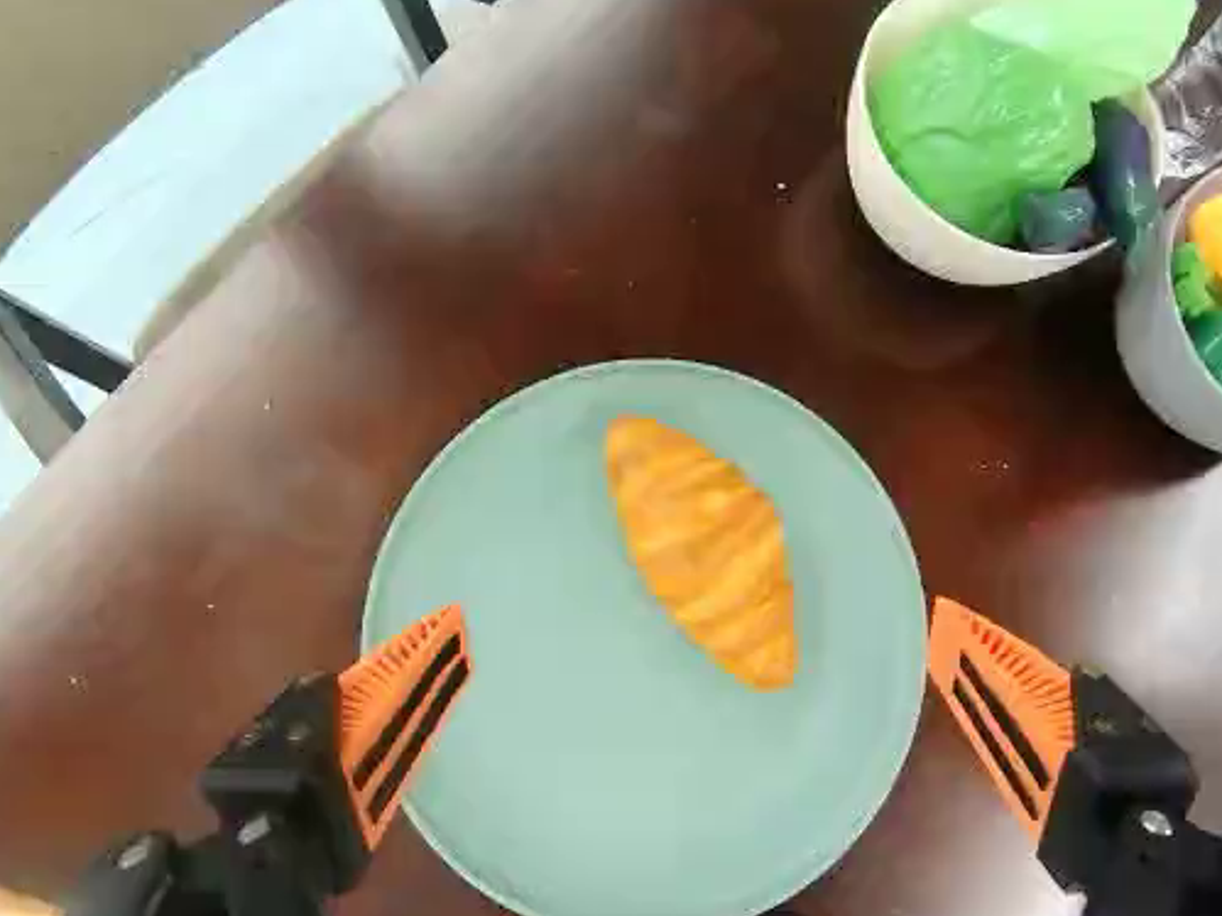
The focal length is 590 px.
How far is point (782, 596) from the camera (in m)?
0.27
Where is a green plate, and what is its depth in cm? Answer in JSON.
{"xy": [623, 794], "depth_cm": 26.8}
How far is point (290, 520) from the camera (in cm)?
27.4
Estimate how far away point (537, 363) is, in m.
0.31
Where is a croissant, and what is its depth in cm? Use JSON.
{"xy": [701, 527], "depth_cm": 25.5}
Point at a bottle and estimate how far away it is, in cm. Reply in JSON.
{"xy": [1210, 84], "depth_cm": 32.6}
